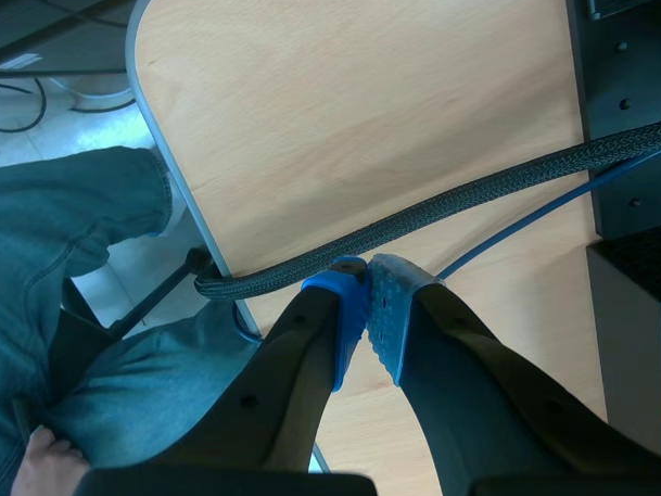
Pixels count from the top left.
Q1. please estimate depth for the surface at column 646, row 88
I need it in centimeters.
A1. 23.8 centimeters

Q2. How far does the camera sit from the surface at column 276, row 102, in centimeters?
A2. 25.1 centimeters

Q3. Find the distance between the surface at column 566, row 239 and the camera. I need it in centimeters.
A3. 27.8 centimeters

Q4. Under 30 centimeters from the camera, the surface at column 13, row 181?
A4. No

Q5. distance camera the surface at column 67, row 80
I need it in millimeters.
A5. 899 millimeters

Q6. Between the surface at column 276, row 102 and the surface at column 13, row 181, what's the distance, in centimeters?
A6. 56.9 centimeters

